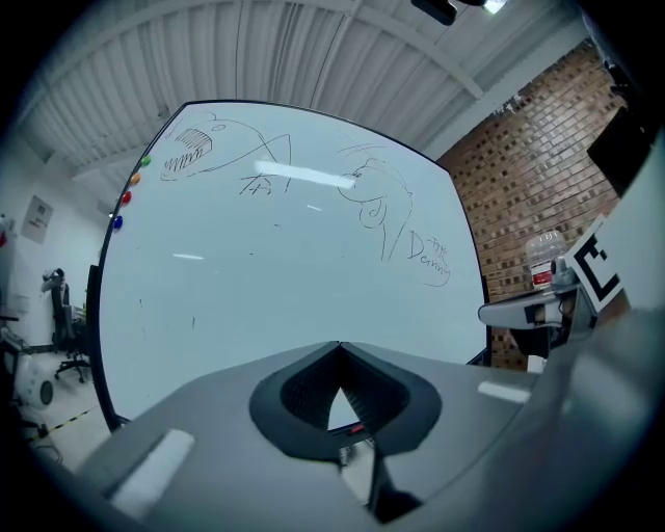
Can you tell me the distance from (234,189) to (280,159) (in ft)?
0.44

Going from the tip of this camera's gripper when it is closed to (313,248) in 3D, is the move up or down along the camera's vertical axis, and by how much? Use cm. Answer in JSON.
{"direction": "up", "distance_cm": 8.5}

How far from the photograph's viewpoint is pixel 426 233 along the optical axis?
439 millimetres

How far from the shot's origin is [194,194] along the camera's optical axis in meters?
0.24

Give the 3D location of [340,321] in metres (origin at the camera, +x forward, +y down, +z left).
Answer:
(0.284, 0.107, -0.010)

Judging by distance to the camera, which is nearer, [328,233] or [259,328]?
[259,328]

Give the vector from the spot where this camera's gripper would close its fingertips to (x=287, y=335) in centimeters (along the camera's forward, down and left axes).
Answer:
(13.6, 6.5, 8.9)

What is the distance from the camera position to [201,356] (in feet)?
0.61

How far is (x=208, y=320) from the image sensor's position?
0.21 m

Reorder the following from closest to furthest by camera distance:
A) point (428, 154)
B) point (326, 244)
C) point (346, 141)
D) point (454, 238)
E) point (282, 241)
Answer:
point (282, 241) < point (326, 244) < point (346, 141) < point (454, 238) < point (428, 154)

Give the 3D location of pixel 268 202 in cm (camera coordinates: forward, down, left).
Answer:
(28.8, -12.6, 13.3)

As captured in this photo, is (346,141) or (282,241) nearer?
(282,241)

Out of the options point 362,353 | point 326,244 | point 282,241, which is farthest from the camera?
point 326,244

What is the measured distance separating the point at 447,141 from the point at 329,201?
179.6 cm

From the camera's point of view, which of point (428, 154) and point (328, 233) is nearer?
point (328, 233)

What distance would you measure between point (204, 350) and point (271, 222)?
0.832 ft

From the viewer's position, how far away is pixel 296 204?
1.013 ft

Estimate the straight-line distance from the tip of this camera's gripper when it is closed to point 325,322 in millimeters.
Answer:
174

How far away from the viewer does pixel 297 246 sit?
28.9 cm

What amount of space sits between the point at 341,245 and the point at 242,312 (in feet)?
0.73

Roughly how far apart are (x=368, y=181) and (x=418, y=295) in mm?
335

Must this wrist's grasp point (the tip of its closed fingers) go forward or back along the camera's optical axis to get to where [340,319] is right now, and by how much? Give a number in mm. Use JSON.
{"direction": "forward", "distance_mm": 175}

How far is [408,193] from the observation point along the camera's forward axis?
456 millimetres

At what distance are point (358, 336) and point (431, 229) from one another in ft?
1.33

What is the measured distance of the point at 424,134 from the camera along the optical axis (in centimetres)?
137.8

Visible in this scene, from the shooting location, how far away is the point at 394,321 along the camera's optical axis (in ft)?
1.07

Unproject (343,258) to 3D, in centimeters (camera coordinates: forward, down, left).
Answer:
(31.7, -1.4, -1.7)
